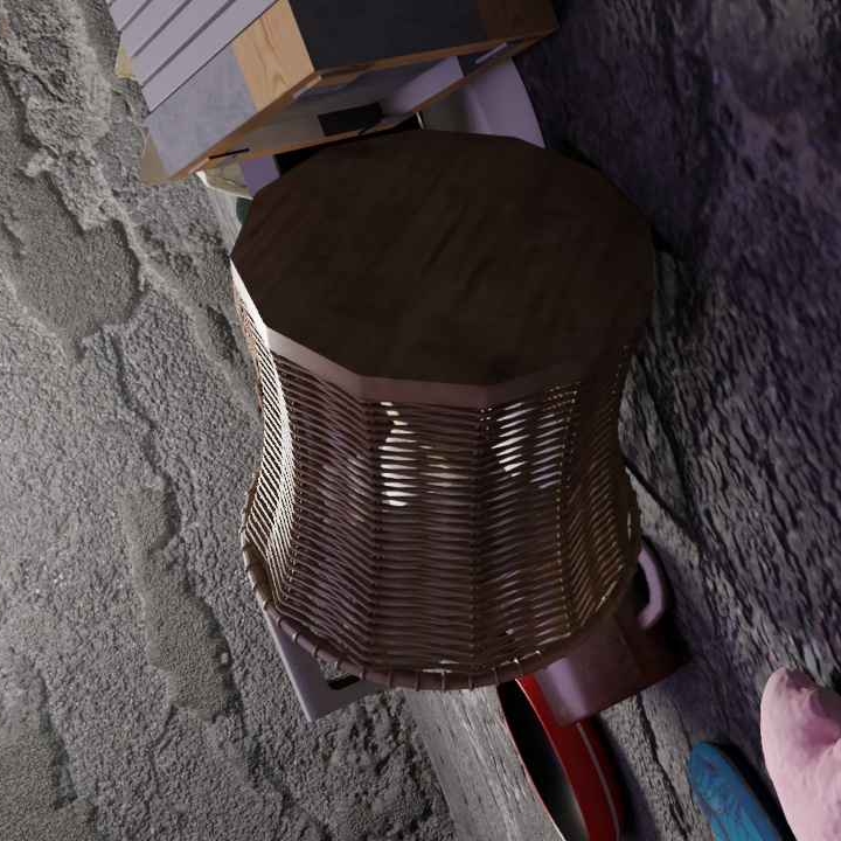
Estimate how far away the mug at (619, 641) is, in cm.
68.8
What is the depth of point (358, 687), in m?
0.773
